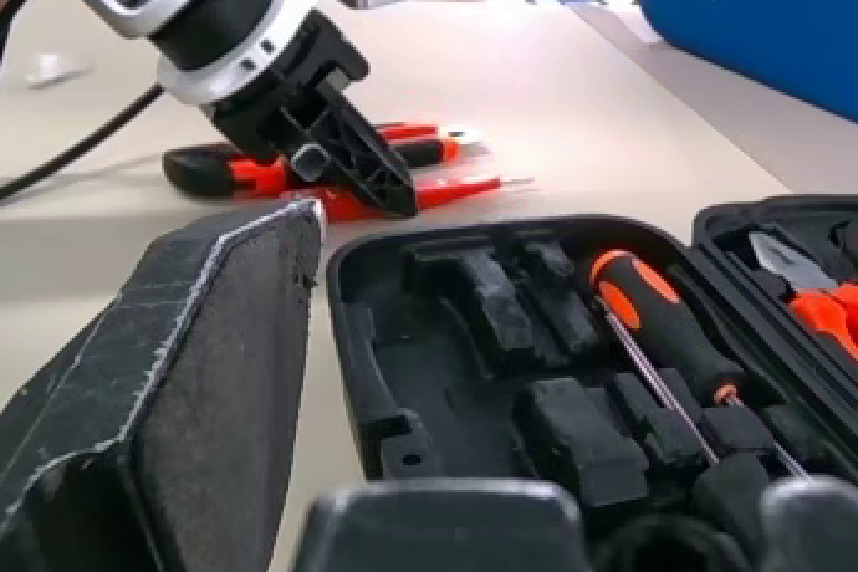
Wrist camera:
distance from camera to the screwdriver handle at column 632, row 289? In centimeters, please. No need to be exact. Format: JSON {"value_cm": 36}
What's the screwdriver handle at column 632, row 289's width? In centimeters, please. No need to be exact. Format: JSON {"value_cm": 2}
